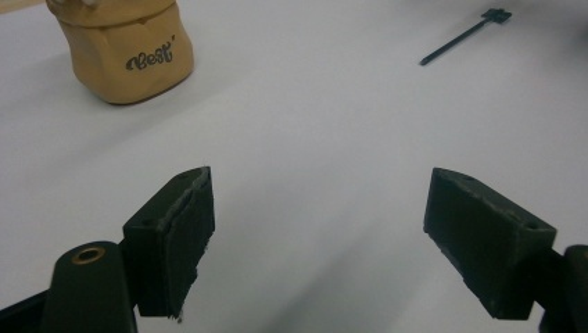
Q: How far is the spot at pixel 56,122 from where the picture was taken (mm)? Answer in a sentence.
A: The photo places the spot at pixel 56,122 at a depth of 212 mm.
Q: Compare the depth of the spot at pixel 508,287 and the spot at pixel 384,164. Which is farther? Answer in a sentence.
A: Of the pair the spot at pixel 508,287 and the spot at pixel 384,164, the one farther out is the spot at pixel 384,164.
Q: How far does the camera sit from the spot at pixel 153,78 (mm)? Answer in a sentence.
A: Looking through the camera, the spot at pixel 153,78 is about 216 mm away.
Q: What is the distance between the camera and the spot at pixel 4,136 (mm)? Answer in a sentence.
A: The z-distance from the camera to the spot at pixel 4,136 is 202 mm.
